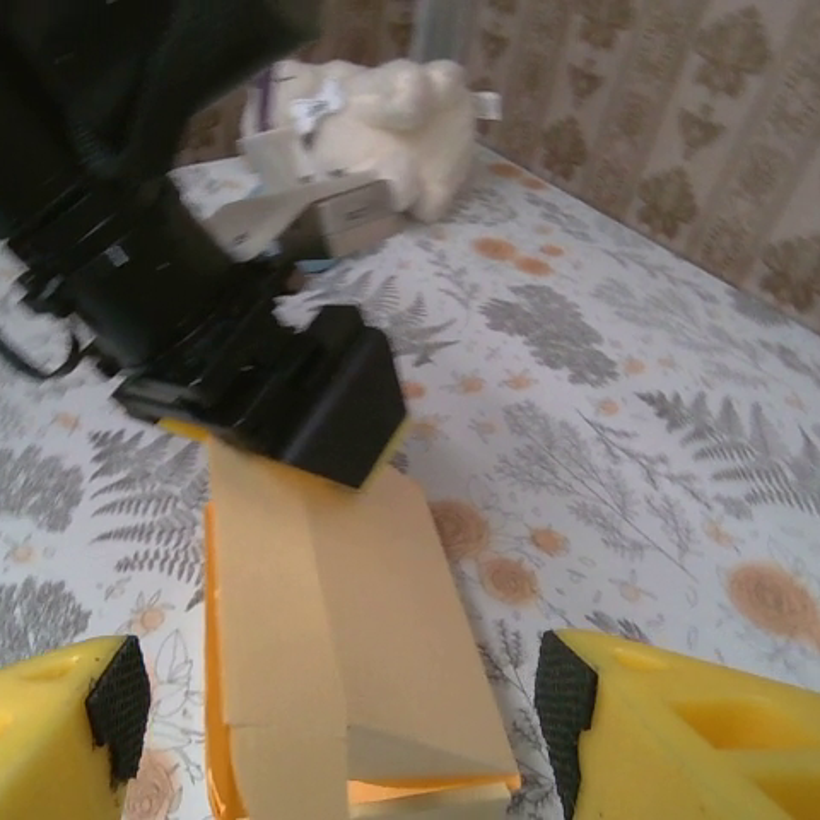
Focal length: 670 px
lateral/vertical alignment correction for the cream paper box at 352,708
Right: 0.4 centimeters / down: 8.6 centimeters
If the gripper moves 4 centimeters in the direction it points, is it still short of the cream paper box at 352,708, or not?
Yes
